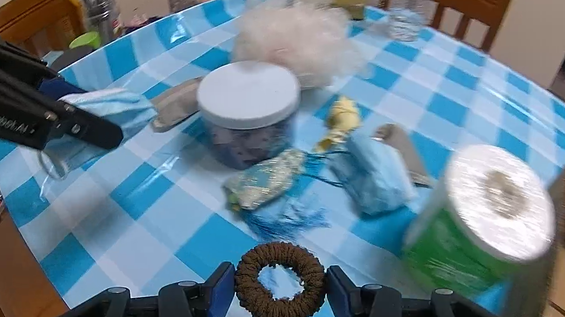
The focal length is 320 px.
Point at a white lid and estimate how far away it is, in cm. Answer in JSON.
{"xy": [248, 94], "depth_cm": 28.5}
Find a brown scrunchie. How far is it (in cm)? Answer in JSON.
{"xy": [255, 297], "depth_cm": 13.9}
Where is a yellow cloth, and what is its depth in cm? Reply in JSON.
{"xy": [344, 115], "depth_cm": 34.0}
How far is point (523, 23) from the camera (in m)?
1.303
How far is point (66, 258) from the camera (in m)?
0.258
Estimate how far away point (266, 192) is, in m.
0.280
